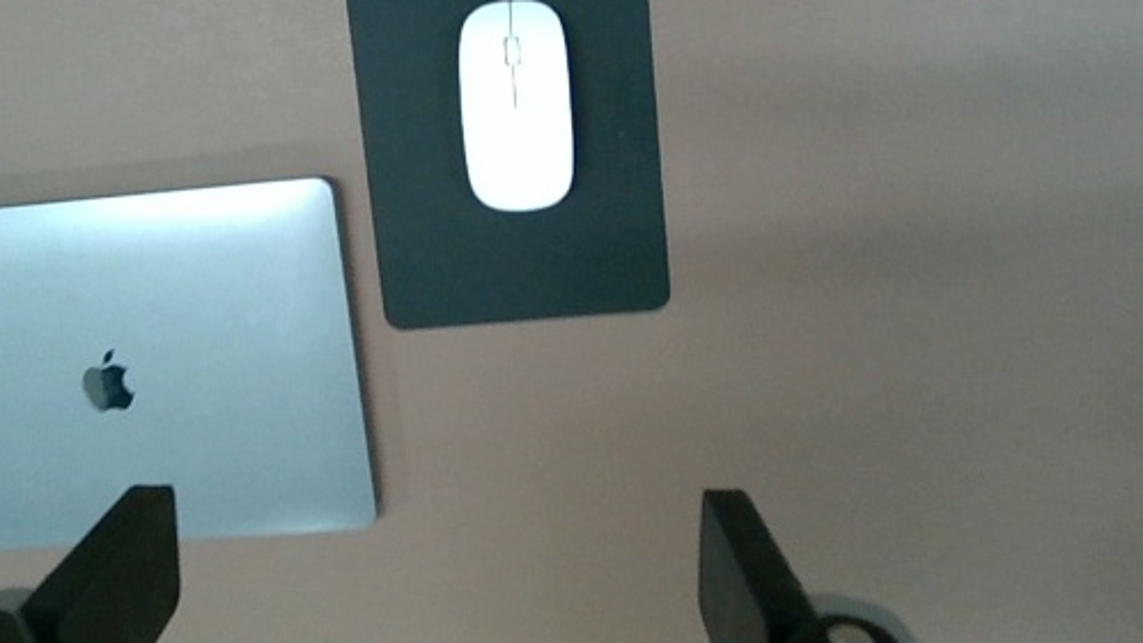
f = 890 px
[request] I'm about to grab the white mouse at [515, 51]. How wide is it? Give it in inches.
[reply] 2.3 in
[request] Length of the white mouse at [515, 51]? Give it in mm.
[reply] 112 mm
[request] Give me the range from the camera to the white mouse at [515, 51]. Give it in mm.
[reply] 470 mm
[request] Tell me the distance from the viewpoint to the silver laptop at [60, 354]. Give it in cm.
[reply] 52.6 cm
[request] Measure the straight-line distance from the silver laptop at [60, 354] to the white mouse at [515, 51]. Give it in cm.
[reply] 32.3 cm
